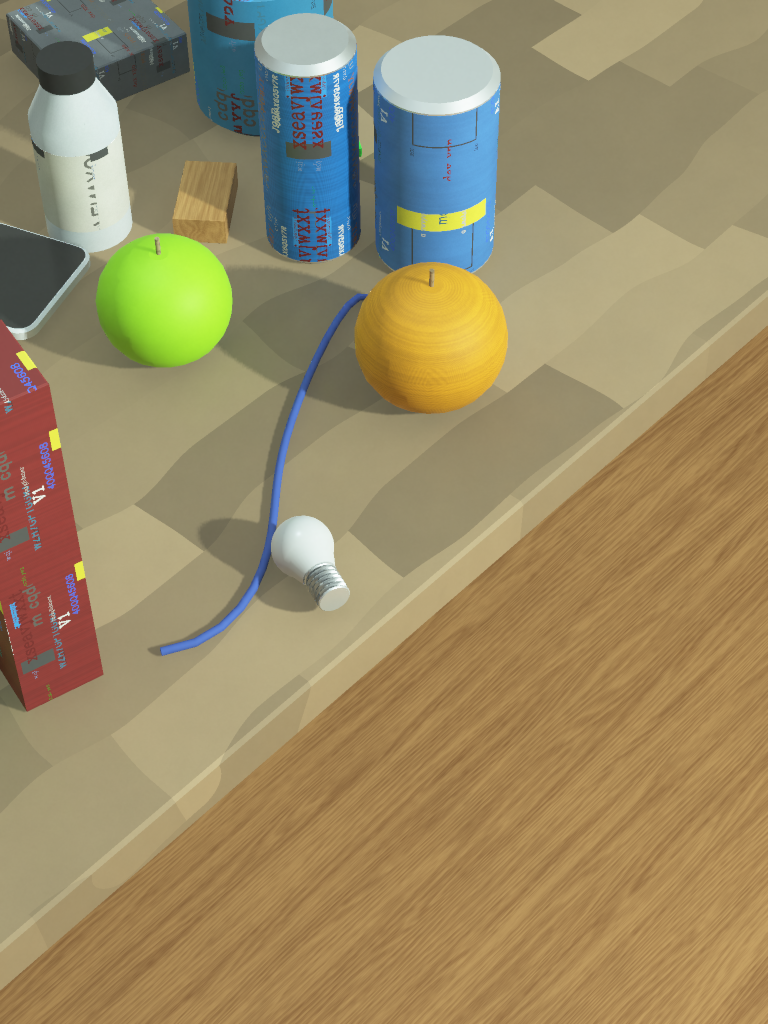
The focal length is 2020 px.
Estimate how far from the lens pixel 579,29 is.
49.9 inches.
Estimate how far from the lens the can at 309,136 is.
41.4 inches.
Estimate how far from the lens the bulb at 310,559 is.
37.4 inches.
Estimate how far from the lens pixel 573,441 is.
40.7 inches.
